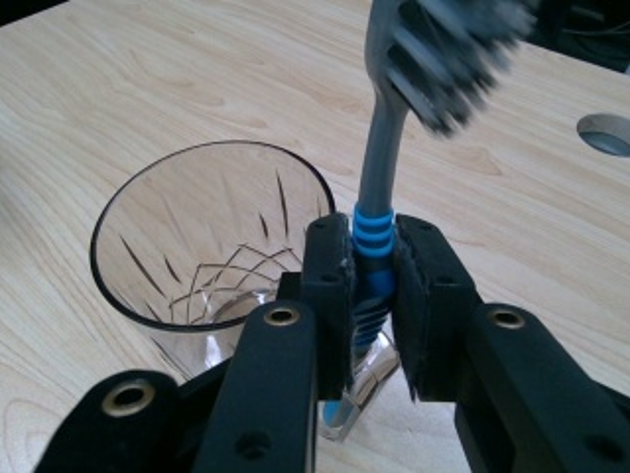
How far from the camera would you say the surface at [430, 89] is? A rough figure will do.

Depth: 72 mm.

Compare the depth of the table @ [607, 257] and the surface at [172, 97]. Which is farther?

The surface at [172, 97] is further away.

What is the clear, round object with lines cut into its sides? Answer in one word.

Glass

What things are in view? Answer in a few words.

Toothbrush, glass, gripper, wooden table

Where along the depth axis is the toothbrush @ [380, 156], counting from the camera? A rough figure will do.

Its depth is about 84 mm.

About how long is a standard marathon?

A standard marathon is about 42.2 kilometres long.

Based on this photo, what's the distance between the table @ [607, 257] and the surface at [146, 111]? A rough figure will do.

It comes to 343 mm.

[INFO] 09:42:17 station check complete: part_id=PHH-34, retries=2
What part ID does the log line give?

The part ID in the log line is PHH-34.

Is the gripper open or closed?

The gripper is closed around an object.

